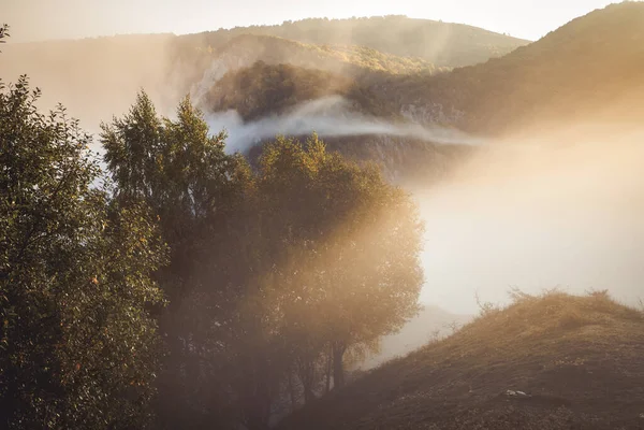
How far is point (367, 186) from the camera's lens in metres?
27.1

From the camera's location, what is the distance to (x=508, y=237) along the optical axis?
247ft

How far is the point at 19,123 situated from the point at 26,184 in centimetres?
207

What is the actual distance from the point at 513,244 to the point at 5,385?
75925 millimetres

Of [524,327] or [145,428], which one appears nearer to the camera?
[145,428]

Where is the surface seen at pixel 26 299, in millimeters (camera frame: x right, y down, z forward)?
(-7877, 2244, 10445)

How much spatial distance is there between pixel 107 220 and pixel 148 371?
22.2 feet

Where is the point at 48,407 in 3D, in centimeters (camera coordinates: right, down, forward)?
(-724, 511, 1039)

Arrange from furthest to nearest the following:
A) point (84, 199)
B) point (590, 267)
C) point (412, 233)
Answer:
point (590, 267)
point (412, 233)
point (84, 199)

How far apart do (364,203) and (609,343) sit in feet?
49.9

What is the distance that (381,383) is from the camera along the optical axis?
89.9ft

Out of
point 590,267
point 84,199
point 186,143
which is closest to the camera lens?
point 84,199

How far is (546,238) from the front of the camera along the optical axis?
66750 mm

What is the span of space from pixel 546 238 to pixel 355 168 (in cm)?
5337

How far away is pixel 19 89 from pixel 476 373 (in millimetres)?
23293

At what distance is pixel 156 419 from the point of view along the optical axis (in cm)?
2102

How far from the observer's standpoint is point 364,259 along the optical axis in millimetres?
28453

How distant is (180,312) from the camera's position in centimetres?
2391

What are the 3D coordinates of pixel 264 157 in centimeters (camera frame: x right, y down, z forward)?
(-421, -421, 2877)

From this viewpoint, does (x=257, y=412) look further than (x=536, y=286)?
No

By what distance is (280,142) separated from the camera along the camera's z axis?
90.7ft

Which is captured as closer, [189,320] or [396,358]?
[189,320]

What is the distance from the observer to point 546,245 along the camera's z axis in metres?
64.9
